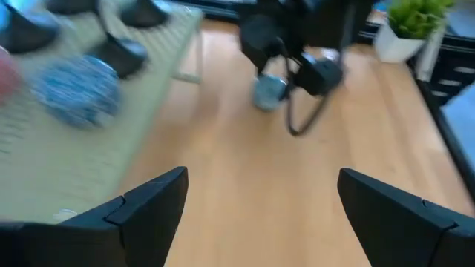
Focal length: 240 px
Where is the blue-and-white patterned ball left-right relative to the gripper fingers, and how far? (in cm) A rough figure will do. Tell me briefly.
Estimate: 14 centimetres left.
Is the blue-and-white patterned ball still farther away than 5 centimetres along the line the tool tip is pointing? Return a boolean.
true
